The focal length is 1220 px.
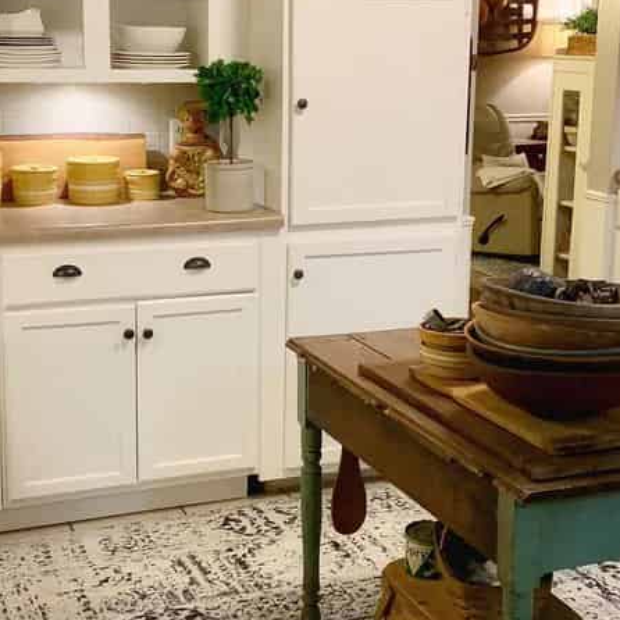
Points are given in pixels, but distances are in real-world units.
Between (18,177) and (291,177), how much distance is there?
86 cm

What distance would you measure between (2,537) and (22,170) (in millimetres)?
1123

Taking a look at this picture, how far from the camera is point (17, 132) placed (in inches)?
157

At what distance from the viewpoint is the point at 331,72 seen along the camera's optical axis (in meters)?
3.73

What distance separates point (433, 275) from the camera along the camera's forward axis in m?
4.01

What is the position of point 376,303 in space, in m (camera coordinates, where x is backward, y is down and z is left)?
(-3.95, -0.02, -0.21)

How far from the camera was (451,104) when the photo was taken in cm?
390

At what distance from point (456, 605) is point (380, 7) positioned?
1.97 metres

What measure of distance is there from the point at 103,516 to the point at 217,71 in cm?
142

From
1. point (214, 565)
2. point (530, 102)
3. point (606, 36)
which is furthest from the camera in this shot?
point (530, 102)

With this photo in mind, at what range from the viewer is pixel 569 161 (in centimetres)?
640

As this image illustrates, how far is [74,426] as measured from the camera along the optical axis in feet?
11.9

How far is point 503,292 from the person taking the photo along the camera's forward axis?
7.13 ft

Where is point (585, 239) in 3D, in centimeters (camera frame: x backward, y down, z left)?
(-510, -30, -116)

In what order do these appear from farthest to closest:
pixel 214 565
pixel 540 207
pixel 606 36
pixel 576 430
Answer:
pixel 540 207 > pixel 606 36 > pixel 214 565 > pixel 576 430

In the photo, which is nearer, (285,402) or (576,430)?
(576,430)

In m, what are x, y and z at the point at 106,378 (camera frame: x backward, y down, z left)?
(-3.64, 0.20, 0.61)

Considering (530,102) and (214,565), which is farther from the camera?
(530,102)

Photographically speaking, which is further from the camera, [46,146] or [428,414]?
[46,146]

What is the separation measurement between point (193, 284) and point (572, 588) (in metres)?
1.40

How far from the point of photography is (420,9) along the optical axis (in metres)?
3.78

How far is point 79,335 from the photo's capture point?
3578 millimetres

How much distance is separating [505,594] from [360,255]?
190 centimetres
